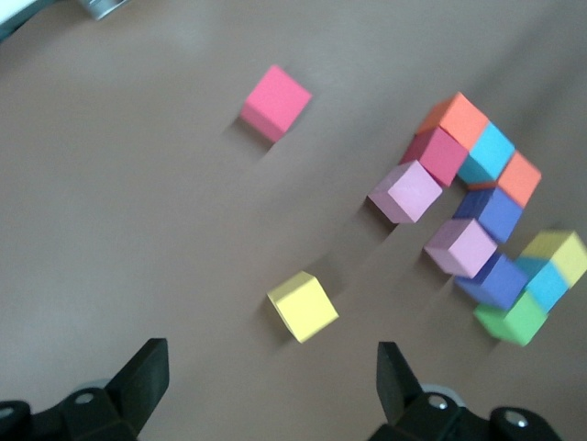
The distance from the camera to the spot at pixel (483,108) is 58.1 cm.
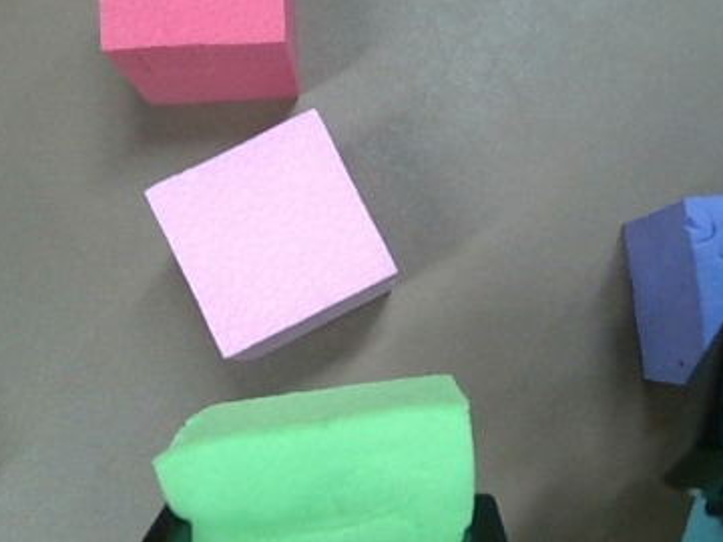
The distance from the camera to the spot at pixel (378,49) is 31.4 cm.
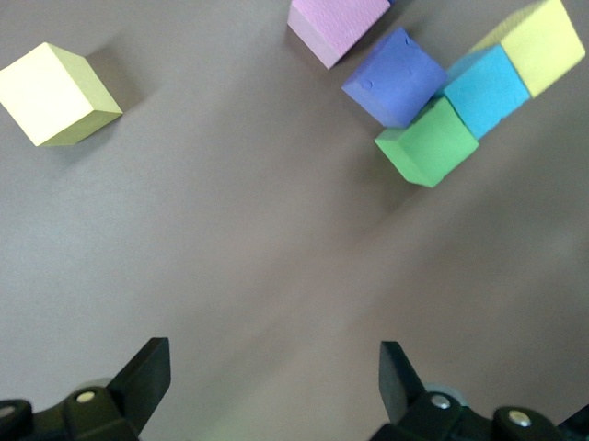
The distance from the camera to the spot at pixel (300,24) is 31.2 cm.
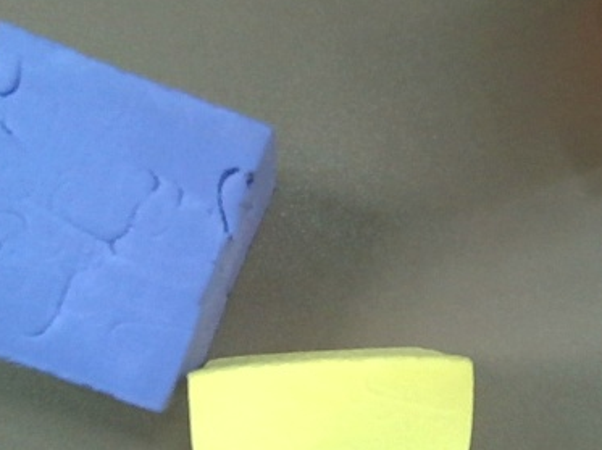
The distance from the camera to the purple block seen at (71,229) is 12.6 cm.
